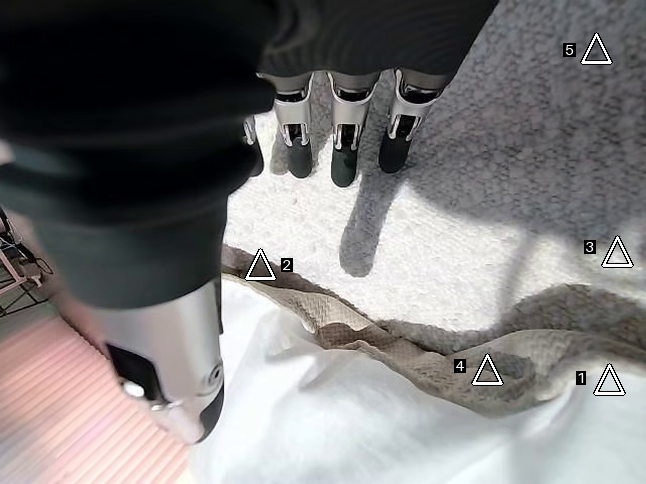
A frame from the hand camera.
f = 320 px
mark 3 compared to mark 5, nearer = mark 5
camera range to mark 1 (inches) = 4.6
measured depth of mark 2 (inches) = 10.2
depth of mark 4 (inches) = 6.3
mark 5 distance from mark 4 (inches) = 5.3
